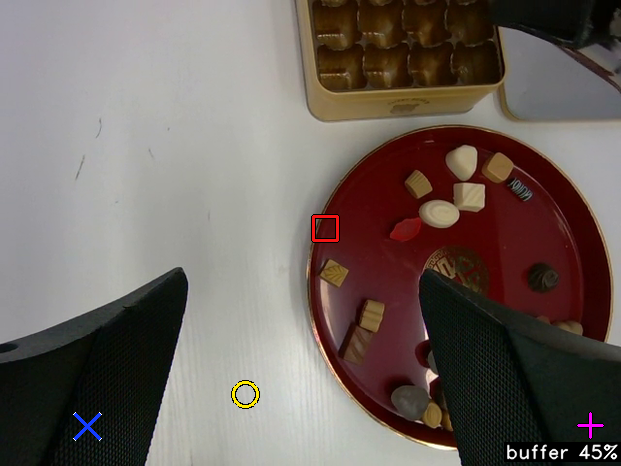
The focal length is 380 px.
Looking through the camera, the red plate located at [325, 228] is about 35.9cm away.
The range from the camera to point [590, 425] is 6.2cm.
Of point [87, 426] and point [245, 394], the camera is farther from point [245, 394].
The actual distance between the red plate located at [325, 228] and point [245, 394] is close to 16.8cm.
